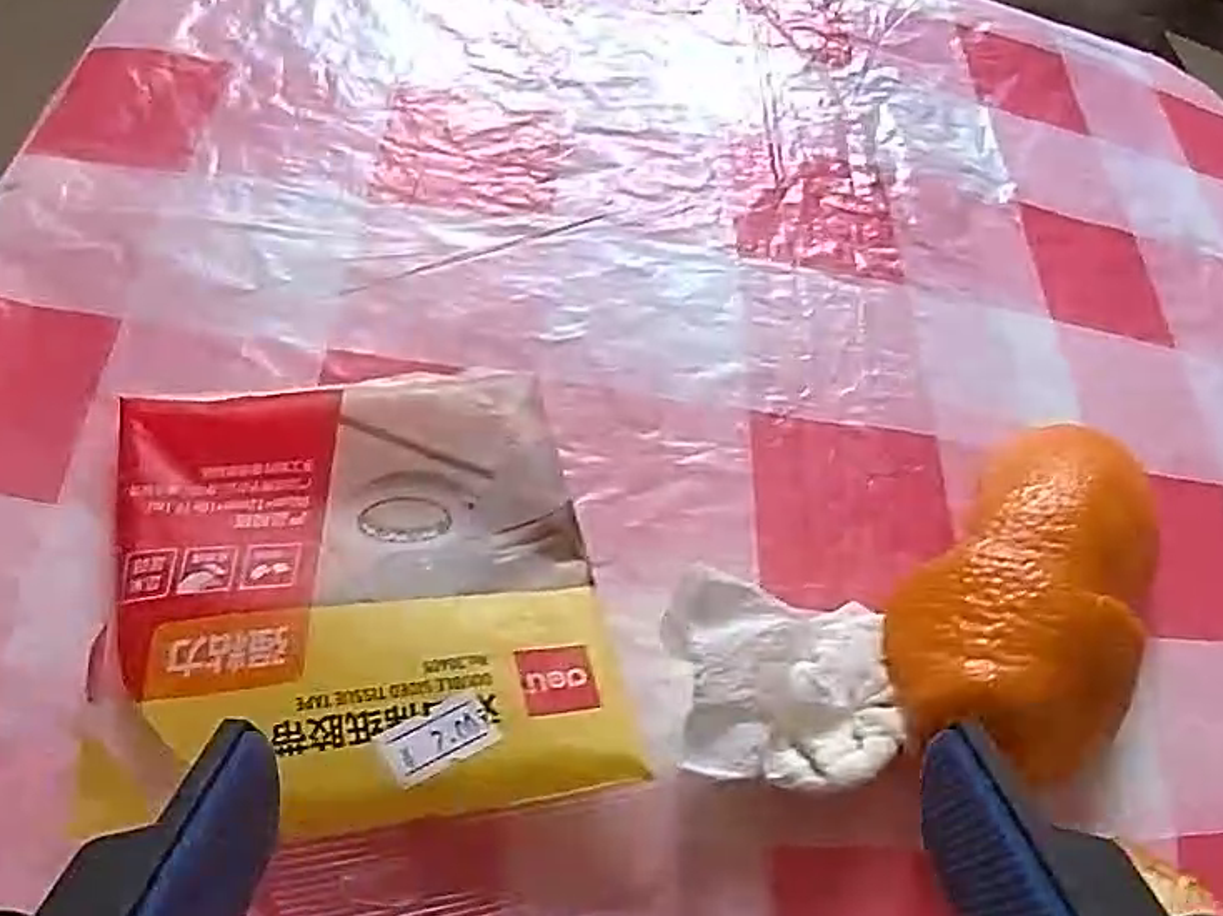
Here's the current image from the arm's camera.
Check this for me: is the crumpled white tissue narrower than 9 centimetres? yes
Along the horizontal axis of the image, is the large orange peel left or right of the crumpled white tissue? right
